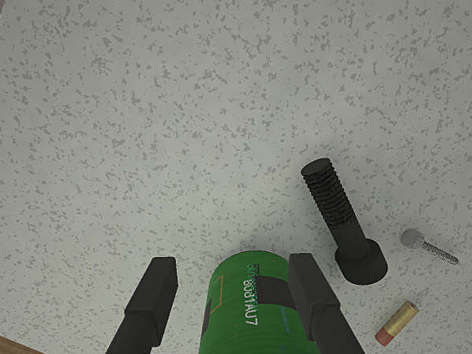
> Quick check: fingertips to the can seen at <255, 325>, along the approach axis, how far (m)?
To be level with the can seen at <255, 325>, the gripper must still advance 0.007 m.
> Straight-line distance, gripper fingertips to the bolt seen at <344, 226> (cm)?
The distance from the fingertips to the bolt seen at <344, 226> is 8.9 cm.
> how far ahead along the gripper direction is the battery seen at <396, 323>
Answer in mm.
Measured along the approach axis, the fingertips are short of the battery seen at <396, 323> by 68 mm.
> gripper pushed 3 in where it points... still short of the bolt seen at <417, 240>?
no
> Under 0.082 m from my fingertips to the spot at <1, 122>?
no
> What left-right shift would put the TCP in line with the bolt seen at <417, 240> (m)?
The lateral move that lines the hand up with the bolt seen at <417, 240> is 0.132 m to the right.
